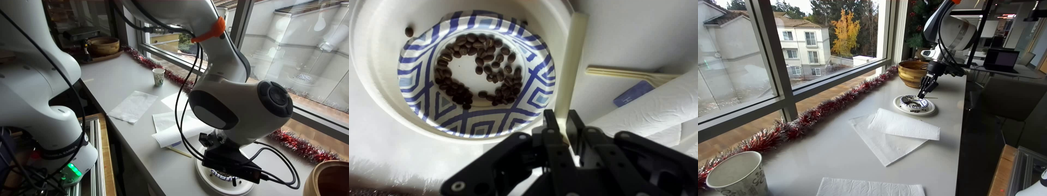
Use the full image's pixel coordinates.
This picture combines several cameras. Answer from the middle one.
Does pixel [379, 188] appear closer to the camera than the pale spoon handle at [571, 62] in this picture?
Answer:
No.
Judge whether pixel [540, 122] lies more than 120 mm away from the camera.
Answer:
Yes.
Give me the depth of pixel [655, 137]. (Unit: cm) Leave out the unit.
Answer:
37
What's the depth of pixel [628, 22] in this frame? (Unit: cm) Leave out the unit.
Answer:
21
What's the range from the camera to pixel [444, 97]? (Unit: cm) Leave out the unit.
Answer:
23
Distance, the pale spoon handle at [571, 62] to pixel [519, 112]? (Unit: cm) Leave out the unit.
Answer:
12
